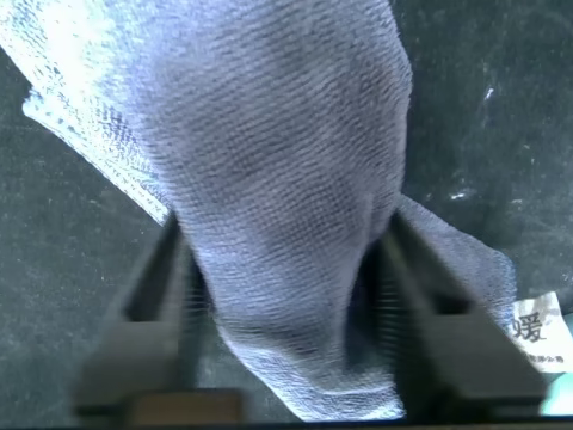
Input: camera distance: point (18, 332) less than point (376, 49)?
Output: No.
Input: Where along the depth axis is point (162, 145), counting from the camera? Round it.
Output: 7 centimeters.
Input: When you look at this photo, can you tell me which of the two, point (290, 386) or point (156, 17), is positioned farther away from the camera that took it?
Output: Point (290, 386).
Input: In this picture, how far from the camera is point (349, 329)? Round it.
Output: 10 centimeters.
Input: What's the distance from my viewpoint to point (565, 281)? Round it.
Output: 17 centimeters.
